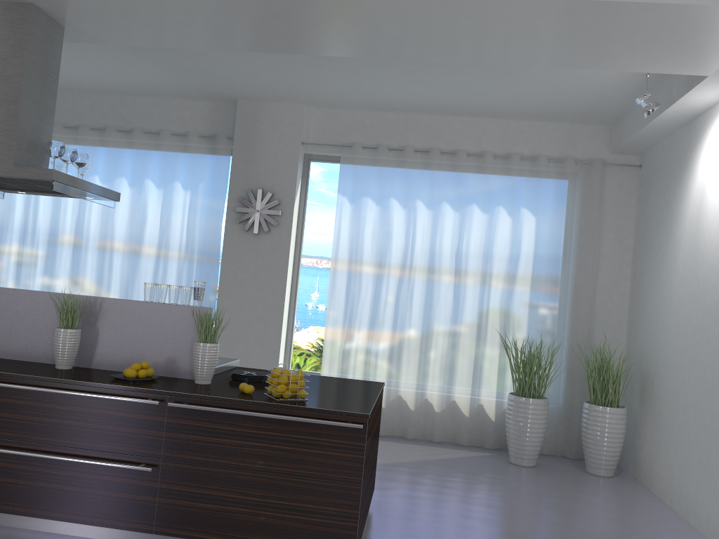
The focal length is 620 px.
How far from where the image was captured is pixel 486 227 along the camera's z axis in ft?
21.6

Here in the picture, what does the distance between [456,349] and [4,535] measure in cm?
443

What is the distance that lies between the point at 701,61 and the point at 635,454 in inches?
143

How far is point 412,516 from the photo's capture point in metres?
4.23

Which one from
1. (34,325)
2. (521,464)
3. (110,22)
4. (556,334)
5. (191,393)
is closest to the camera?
(191,393)

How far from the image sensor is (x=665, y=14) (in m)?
3.51

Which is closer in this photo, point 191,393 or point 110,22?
point 191,393

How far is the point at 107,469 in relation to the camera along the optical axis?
337cm

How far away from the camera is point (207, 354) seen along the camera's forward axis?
3657mm

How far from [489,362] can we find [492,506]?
83.2 inches

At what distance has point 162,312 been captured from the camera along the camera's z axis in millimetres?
3872

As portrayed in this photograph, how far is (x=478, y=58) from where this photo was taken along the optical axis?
4379mm

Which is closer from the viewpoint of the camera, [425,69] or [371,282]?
[425,69]

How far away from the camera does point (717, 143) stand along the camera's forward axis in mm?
4755

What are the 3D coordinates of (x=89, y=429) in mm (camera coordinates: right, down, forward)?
(-1471, 870, 3393)

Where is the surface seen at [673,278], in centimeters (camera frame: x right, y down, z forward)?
(271, 8, 539)

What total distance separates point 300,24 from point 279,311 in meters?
3.38

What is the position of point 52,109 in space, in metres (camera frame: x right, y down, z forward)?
(-2.20, -1.14, 4.45)

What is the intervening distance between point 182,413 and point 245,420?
345 mm

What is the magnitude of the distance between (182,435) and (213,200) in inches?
157

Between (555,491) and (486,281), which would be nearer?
(555,491)

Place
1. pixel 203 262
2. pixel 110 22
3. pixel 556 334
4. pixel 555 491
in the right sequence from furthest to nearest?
pixel 203 262
pixel 556 334
pixel 555 491
pixel 110 22

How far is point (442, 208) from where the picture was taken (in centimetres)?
670
